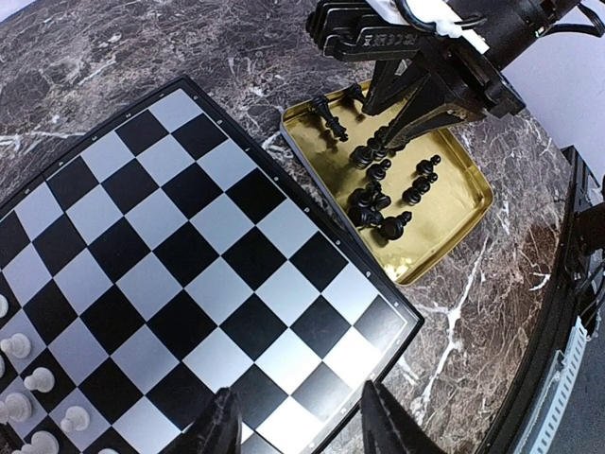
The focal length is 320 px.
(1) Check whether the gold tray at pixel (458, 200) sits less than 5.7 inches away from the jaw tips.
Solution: no
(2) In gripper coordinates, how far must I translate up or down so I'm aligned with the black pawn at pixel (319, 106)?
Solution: 2.9 inches up
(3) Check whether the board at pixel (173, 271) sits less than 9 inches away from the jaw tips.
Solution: yes
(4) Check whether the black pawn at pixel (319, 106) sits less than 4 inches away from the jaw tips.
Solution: no
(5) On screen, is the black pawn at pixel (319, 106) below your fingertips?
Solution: no
